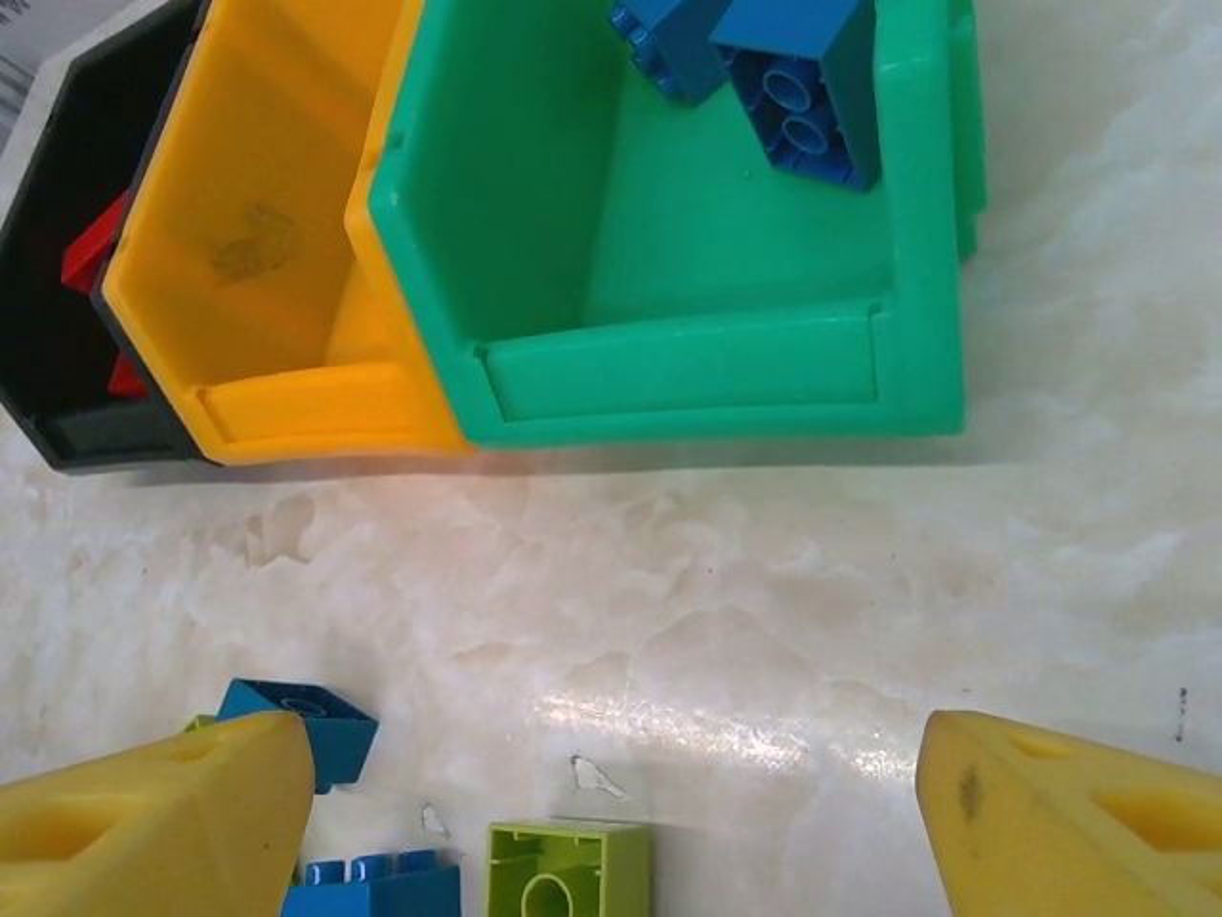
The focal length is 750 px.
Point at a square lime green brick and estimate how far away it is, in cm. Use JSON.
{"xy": [558, 868], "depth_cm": 17.3}
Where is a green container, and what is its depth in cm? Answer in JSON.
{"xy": [613, 272], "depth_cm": 23.1}
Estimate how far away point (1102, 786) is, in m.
0.070
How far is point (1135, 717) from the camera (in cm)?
13.7
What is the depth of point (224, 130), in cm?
26.0
